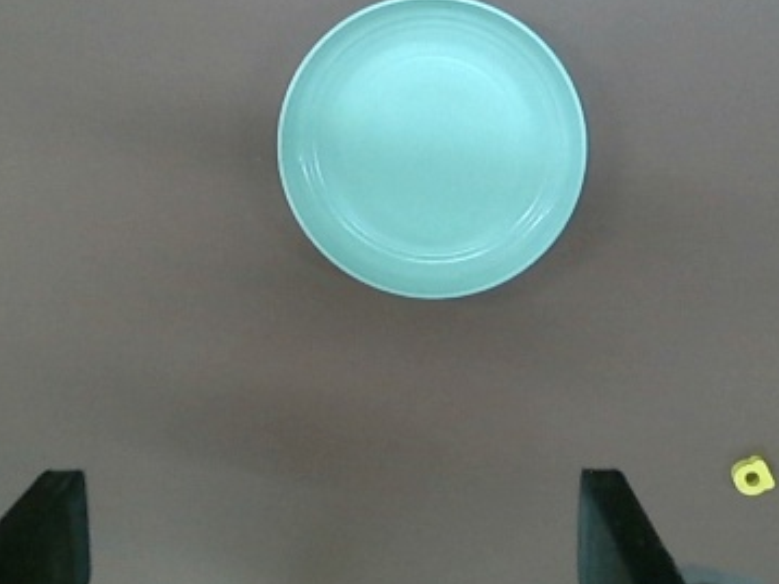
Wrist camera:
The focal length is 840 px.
<question>Let me know the depth of the green plate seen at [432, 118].</question>
<answer>549 mm</answer>
<question>alignment move for the green plate?</question>
<answer>38 mm right and 62 mm up</answer>
